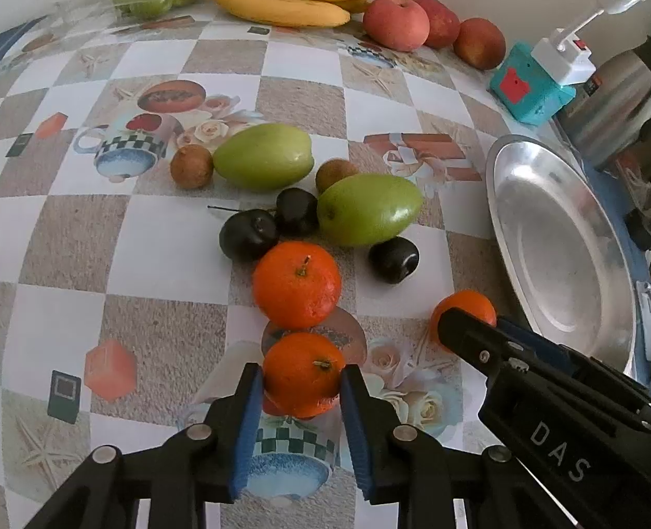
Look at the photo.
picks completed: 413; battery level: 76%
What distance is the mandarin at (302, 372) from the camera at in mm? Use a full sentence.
The distance from the camera to the mandarin at (302, 372) is 118 millimeters.
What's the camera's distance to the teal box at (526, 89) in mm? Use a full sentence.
From where the picture was taken, the teal box at (526, 89) is about 279 millimeters away.
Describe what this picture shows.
A black robotic gripper reaches over a table with a checkered cloth, where assorted fruit is laid out near an oval metal tray and a teal box.
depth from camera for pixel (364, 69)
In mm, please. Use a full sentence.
Along the camera's viewing axis, pixel (364, 69) is 257 millimeters out.
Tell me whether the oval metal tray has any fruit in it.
No, the metal tray is empty.
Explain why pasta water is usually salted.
Salting the water seasons the pasta as it cooks.
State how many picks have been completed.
413 picks have been completed.
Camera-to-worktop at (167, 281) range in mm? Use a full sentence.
The worktop at (167, 281) has a depth from the camera of 147 millimeters.
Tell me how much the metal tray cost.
I can't tell its price from a photo.
